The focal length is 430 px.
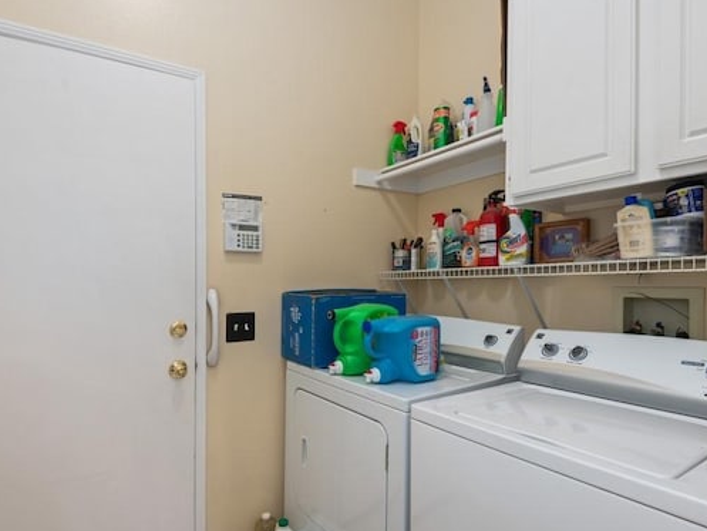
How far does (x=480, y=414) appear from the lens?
115 cm

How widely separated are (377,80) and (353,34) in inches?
9.9

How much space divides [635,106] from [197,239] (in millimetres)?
1556

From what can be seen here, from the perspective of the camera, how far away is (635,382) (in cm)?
122

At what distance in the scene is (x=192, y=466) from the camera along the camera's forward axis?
5.68 ft

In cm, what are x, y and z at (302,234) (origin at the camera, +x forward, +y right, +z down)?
(205, -25, -15)

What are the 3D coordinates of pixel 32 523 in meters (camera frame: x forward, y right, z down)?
(1.43, -1.12, 0.90)

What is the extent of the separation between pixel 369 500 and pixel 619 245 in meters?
1.09

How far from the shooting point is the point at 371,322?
158 centimetres

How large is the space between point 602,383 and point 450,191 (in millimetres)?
1221

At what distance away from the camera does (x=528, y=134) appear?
4.77 ft

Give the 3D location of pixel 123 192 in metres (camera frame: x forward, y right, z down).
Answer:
(1.61, -0.89, -0.28)

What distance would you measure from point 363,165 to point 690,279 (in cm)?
144

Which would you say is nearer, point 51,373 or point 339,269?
point 51,373

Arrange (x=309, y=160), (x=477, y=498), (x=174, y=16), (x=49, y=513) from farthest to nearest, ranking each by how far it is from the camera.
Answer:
1. (x=309, y=160)
2. (x=174, y=16)
3. (x=49, y=513)
4. (x=477, y=498)

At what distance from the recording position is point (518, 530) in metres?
0.94

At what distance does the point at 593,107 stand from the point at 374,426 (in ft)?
3.80

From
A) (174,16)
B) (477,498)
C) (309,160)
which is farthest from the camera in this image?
(309,160)

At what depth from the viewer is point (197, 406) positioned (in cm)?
174

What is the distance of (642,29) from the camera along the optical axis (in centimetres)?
119

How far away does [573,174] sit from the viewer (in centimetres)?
133

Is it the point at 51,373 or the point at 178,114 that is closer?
the point at 51,373
